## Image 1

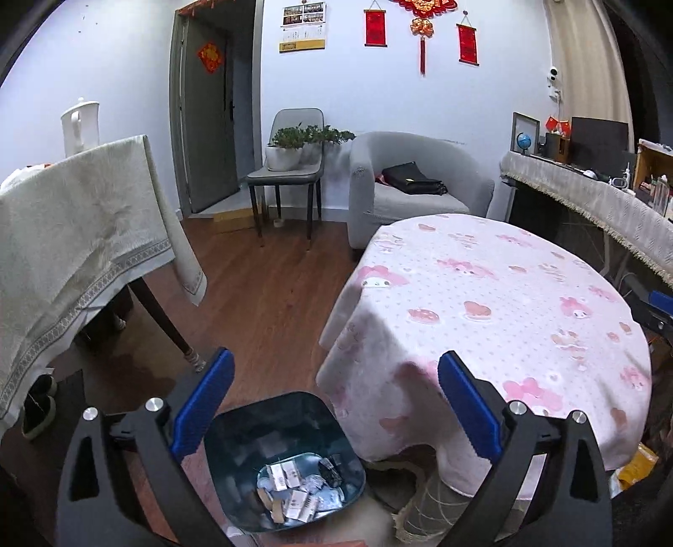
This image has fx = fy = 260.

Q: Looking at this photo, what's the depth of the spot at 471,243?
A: I'd say 370 millimetres.
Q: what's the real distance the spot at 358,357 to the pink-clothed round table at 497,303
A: Approximately 167 millimetres.
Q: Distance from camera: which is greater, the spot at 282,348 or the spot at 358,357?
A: The spot at 282,348, it's more distant.
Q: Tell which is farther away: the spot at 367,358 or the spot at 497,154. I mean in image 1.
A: That's the spot at 497,154.
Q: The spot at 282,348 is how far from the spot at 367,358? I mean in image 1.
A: Somewhere around 662 millimetres.
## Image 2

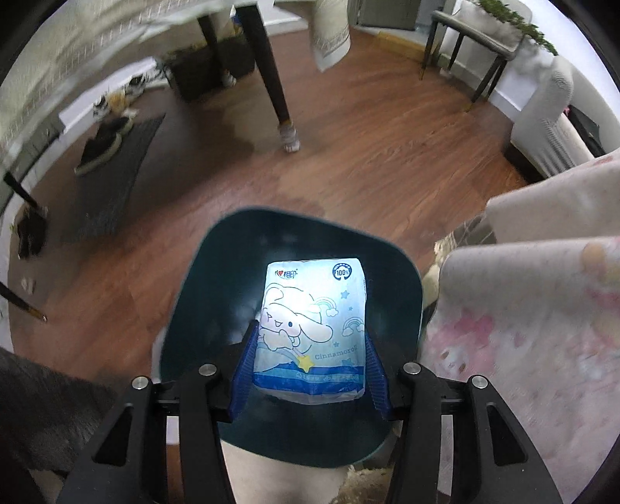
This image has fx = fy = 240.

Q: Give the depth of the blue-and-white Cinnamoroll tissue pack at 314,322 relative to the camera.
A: Maybe 110 millimetres.
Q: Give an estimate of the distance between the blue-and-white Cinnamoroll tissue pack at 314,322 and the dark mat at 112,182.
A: It's about 900 millimetres.
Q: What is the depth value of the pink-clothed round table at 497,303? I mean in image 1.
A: I'd say 244 millimetres.
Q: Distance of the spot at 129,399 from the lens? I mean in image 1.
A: Looks like 592 millimetres.
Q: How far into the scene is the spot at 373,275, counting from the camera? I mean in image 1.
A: It's 284 millimetres away.
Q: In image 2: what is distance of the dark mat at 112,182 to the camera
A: About 590 millimetres.
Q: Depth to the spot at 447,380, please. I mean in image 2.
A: The depth is 71 millimetres.
